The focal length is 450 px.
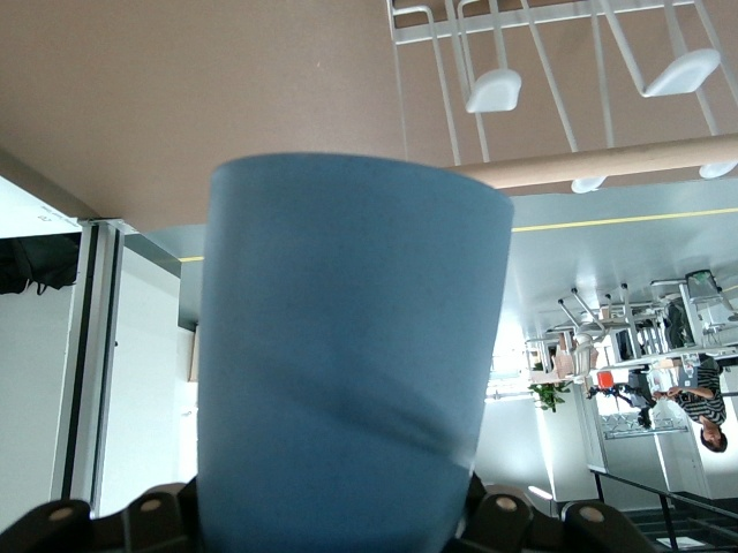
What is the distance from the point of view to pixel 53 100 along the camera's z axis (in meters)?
0.384

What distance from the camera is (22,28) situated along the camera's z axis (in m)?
0.316

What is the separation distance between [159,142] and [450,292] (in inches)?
18.14

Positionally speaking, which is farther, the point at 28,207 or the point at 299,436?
the point at 28,207

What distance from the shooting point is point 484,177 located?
0.226 m

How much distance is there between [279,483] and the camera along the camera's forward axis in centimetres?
8.0

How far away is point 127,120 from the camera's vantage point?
41.7cm

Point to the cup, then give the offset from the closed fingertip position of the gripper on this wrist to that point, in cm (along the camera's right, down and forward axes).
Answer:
(347,369), offset (0.6, -4.7, -8.7)

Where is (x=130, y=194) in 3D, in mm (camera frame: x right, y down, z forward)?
(-298, -108, 548)

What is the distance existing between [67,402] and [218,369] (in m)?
0.617

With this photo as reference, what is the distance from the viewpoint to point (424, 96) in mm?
418

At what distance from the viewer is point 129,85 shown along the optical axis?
0.375 m

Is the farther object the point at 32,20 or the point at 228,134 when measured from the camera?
the point at 228,134

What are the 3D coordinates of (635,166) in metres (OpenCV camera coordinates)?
(0.134, -0.059, 0.226)

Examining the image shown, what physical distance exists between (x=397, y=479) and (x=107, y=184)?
564 millimetres

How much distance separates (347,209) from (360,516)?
0.181ft

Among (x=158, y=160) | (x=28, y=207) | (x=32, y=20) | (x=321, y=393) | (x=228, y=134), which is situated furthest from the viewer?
(x=28, y=207)

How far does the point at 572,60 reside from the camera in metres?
0.383
